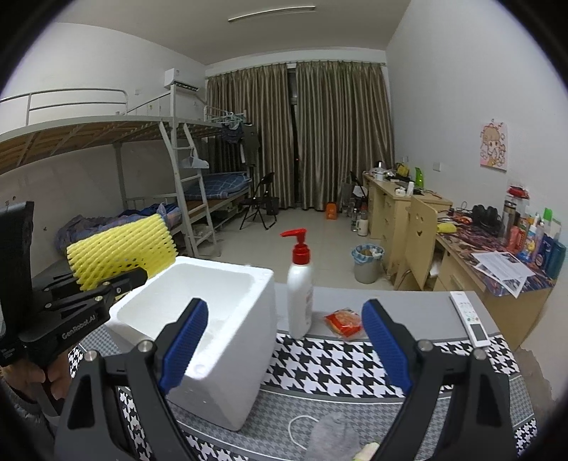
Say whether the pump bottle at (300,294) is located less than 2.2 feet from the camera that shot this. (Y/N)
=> Y
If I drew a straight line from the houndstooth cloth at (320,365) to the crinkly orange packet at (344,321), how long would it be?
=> ~0.3 feet
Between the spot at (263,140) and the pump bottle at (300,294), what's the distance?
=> 12.3 feet or so.
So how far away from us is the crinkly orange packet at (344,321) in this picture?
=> That's 1.2 feet.
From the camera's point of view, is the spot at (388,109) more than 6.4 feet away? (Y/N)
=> Y
